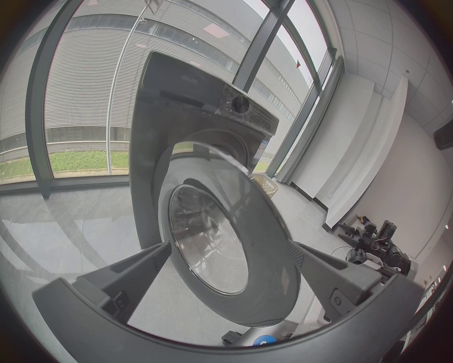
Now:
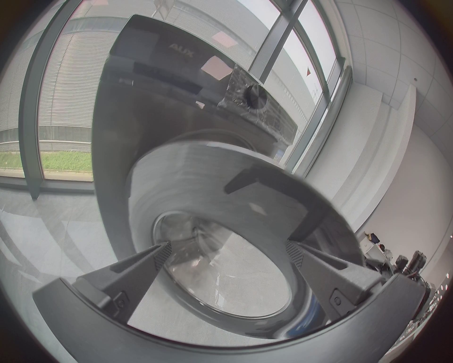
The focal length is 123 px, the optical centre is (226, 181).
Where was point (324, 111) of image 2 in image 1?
[315, 99]
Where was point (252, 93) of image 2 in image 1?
[238, 102]
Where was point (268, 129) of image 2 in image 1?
[252, 125]
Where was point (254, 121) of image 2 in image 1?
[240, 121]
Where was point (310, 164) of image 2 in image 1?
[303, 150]
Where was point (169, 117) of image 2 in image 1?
[184, 124]
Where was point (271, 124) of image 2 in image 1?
[254, 121]
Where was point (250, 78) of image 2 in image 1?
[236, 91]
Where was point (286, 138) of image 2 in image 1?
[268, 130]
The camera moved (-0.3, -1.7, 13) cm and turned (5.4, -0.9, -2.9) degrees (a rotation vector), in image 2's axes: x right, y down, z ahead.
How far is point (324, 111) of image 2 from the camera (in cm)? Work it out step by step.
Same point in image 1: (315, 99)
Lens distortion: too large to triangulate
Depth by eye ~ 157.9 cm
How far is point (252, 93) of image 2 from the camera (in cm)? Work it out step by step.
Same point in image 1: (238, 102)
Lens distortion: too large to triangulate
Depth by eye ~ 23.4 cm
